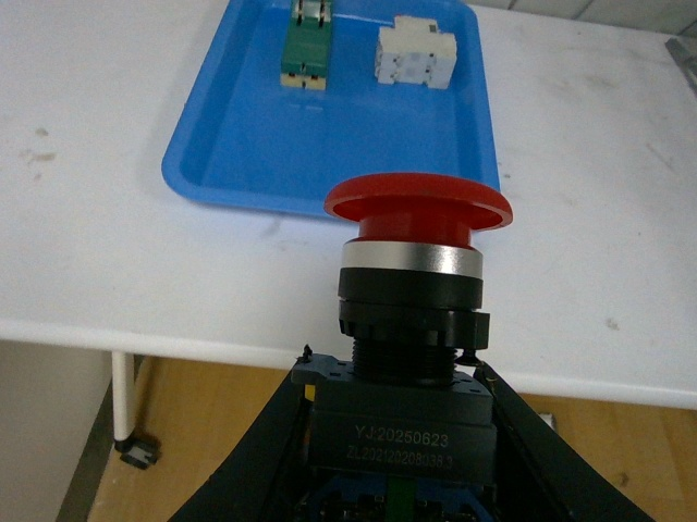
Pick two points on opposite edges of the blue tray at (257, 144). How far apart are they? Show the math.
Actual span ~ 26.8 cm
Edge pixels: (184, 108), (488, 108)
Span in pixels = 488 - 184 = 304 px
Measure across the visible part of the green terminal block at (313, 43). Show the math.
Actual span ~ 4.2 cm
Edge pixels: (285, 41), (329, 45)
Span in pixels = sqrt((329 - 285)**2 + (45 - 41)**2) = 44 px
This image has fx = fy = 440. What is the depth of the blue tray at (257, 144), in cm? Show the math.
Distance from the camera = focal length * actual span / span in pixels = 440 * 26.8 / 304 = 38.8 cm
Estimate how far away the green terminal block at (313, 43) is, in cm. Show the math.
Distance from the camera = focal length * actual span / span in pixels = 440 * 4.2 / 44 = 42.0 cm
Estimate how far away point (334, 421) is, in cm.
7.2
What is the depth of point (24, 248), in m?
0.316
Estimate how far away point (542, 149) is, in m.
0.422
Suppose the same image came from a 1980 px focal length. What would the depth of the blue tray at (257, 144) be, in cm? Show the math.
Distance from the camera = focal length * actual span / span in pixels = 1980 * 26.8 / 304 = 174.6 cm
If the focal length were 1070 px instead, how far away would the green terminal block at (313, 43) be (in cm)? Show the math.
Distance from the camera = focal length * actual span / span in pixels = 1070 * 4.2 / 44 = 102.1 cm
